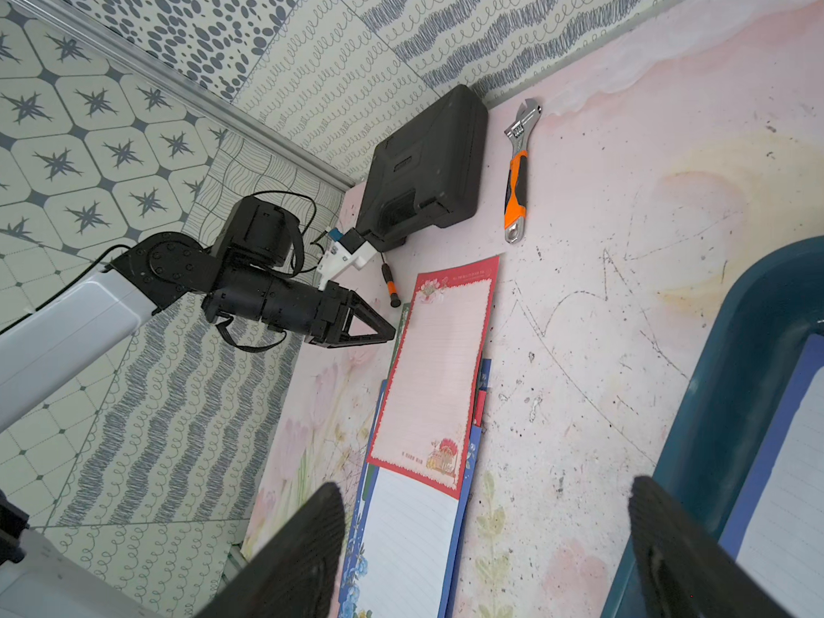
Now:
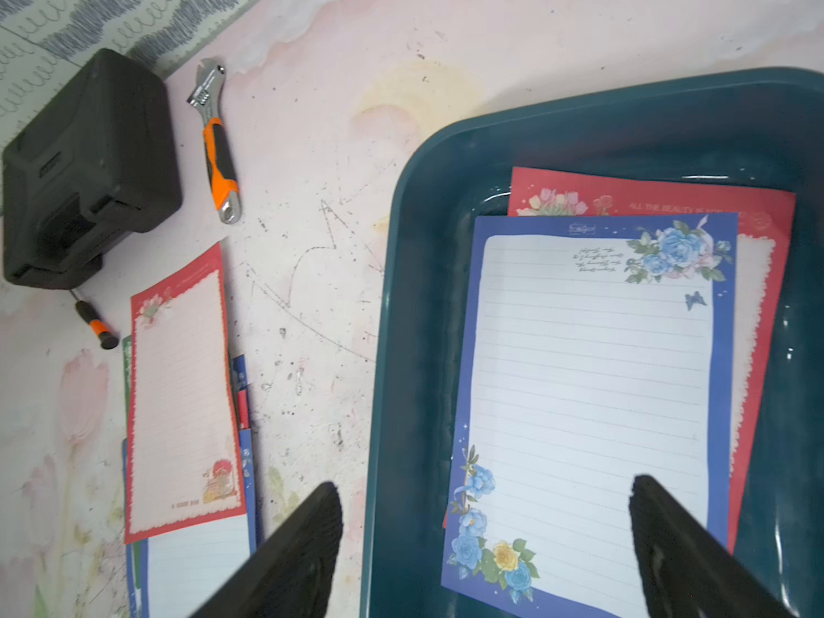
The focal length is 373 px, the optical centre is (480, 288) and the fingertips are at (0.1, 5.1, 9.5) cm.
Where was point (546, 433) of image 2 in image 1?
out of view
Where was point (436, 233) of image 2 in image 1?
[754, 336]
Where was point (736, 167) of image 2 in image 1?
out of view
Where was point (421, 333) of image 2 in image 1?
[712, 444]
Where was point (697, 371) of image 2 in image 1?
out of view
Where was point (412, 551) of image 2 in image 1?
out of view
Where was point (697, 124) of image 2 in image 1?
out of view
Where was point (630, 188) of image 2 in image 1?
out of view
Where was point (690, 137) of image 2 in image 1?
out of view
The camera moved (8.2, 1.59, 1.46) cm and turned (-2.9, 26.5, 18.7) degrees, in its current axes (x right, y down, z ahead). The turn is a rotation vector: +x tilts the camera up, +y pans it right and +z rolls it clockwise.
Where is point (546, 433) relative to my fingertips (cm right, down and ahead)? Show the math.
Same point in image 1: out of view, so can't triangulate
Depth by eye ≈ 24.7 cm
Right of the camera ≈ 4.3 cm
Down from the camera ≈ 9.0 cm
From the fingertips = (right, down, depth) - fingertips = (4.3, 9.0, 24.7) - (0.1, 5.1, 9.5) = (4.2, 3.9, 15.2) cm
Between the fingers? no
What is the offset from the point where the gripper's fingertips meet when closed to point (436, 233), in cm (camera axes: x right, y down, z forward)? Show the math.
Same point in image 1: (754, 336)
Lens distortion: small
Without the rotation = (754, 336) rotated by (2.9, -26.5, -18.7) degrees = (545, 261)
Parallax in x = 545 - 436 = 109 px
Pixels from centre = 545 - 480 = 65 px
Depth = (focal length · move right - pixels from centre · move ahead) / parallax = (373 · 8.2 - 65 · 1.46) / 109 = (3058.6 - 94.9) / 109 = 2963.7 / 109 = 27.2 cm
Right of the camera ≈ -3.3 cm
Down from the camera ≈ -3.7 cm
From the fingertips = (right, down, depth) - fingertips = (-3.3, -3.7, 27.2) - (0.1, 5.1, 9.5) = (-3.4, -8.8, 17.7) cm
Between the fingers? no
